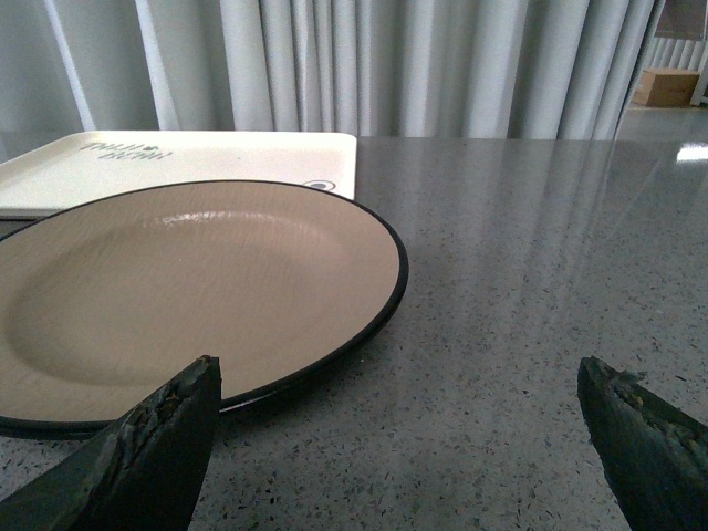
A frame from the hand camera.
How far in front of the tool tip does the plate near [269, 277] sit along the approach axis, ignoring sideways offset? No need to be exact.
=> Approximately 6 in.
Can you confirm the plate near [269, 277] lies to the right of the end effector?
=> No.
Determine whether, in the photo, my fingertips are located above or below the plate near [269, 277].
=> Below.
